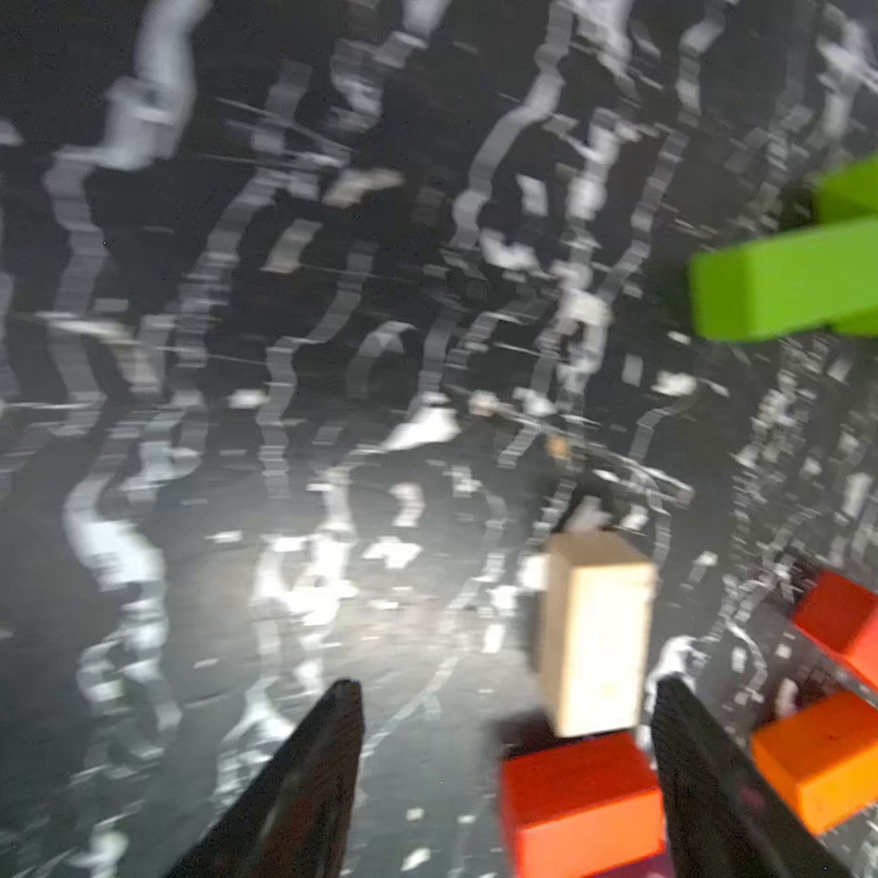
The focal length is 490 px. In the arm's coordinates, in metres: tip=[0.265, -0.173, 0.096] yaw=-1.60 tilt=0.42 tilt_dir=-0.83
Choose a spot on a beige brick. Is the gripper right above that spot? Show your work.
Beige brick: pixel (595, 631)
Where the gripper would land: (438, 539)
Error right in the image ≈ 0.047 m
Error up in the image ≈ -0.025 m
Image right, in the arm's axes = (cos(yaw), sin(yaw)) = (cos(-1.60), sin(-1.60)) = (-0.029, -1.000)
Image up, in the arm's axes = (-sin(yaw), cos(yaw)) = (1.000, -0.029)
Move = error right · image right + error up · image up = 0.047 · (-0.029, -1.000) + (-0.025) · (1.000, -0.029) = (-0.026, -0.046) m
Goal = tip + move = (0.265, -0.173) + (-0.026, -0.046) = (0.239, -0.219) m
Length of the move = √((-0.026)² + (-0.046)²) = 0.053 m
Lined up (within 0.02 m)? 0.053 ≥ 0.02, so no
